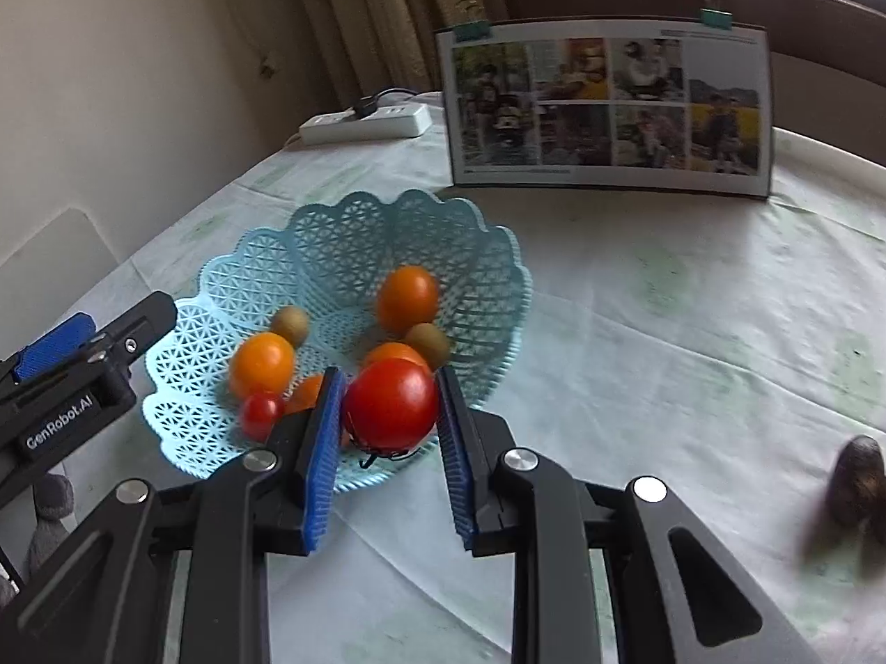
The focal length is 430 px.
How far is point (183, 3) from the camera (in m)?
0.644
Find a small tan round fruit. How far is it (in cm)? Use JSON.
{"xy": [290, 321], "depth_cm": 26.3}
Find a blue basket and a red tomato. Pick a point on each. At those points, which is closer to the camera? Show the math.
Blue basket: at (329, 261), depth ≈ 30.5 cm
Red tomato: at (391, 399), depth ≈ 10.6 cm
Comparison: 10.6 < 30.5
Closer: red tomato
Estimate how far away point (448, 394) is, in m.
0.106
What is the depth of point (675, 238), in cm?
25.5
